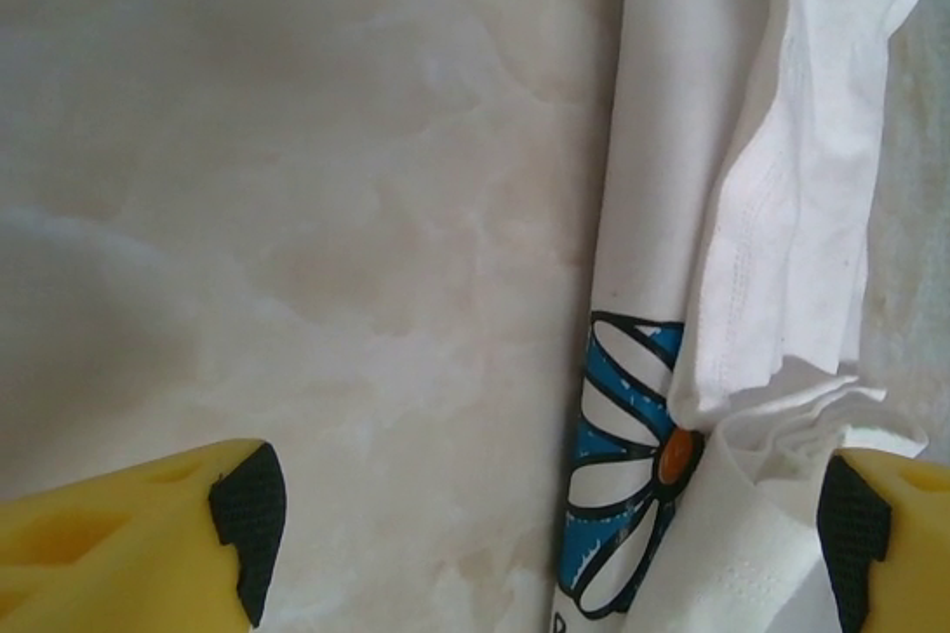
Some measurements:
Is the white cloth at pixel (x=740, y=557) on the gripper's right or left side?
Right.
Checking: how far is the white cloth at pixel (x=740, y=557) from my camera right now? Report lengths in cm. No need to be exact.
Around 14 centimeters.
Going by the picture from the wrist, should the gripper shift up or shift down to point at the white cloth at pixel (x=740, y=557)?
Down.
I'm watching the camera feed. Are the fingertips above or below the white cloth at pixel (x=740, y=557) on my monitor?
Above.
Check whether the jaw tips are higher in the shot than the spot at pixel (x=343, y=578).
Yes.
